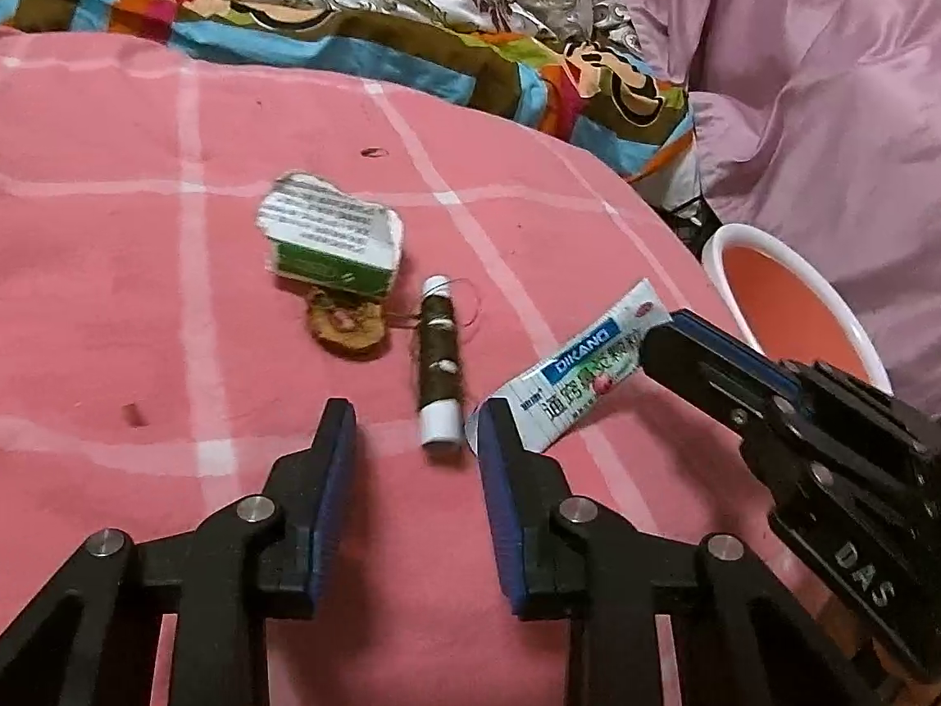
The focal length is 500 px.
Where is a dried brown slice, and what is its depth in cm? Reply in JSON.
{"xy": [348, 329], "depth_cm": 14.3}
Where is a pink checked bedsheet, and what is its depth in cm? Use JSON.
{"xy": [41, 307], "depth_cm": 11.7}
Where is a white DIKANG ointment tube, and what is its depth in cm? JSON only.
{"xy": [561, 380], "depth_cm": 14.2}
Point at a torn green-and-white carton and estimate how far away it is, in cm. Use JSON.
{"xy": [336, 241], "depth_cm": 14.5}
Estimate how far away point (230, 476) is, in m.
0.108
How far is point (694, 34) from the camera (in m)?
0.965
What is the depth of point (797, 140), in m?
0.577
